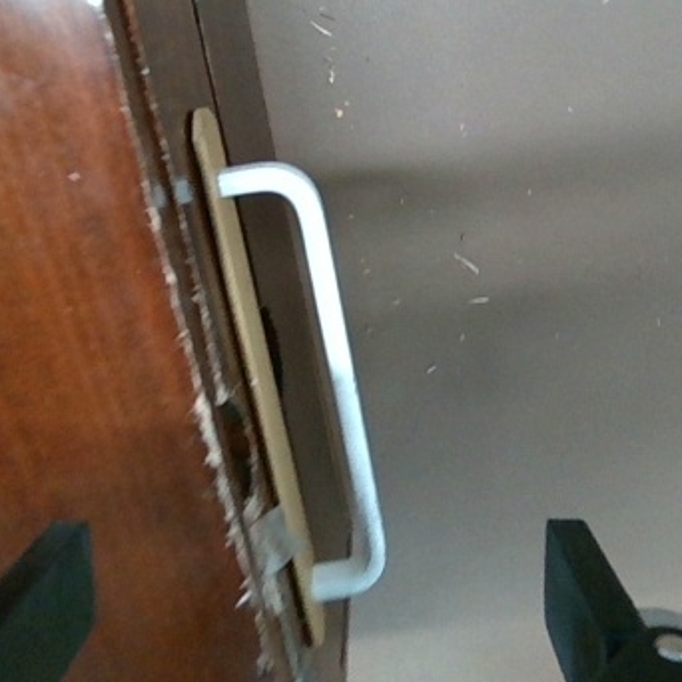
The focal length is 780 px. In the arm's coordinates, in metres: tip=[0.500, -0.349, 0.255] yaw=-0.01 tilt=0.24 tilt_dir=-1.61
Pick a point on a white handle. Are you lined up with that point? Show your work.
White handle: at (336, 579)
Going straight down, the gripper lands at: (337, 343)
Error right in the image ≈ -0.003 m
Error up in the image ≈ -0.093 m
Image right, in the arm's axes = (cos(yaw), sin(yaw)) = (cos(-0.01), sin(-0.01)) = (1.000, -0.010)
Image up, in the arm's axes = (-sin(yaw), cos(yaw)) = (0.010, 1.000)
Move = error right × image right + error up × image up = -0.003 × (1.000, -0.010) + (-0.093) × (0.010, 1.000) = (-0.004, -0.093) m
Target = tip + move = (0.500, -0.349) + (-0.004, -0.093) = (0.496, -0.442) m
Length of the move = √((-0.004)² + (-0.093)²) = 0.093 m
Lined up (within 0.02 m)? 0.093 ≥ 0.02, so no
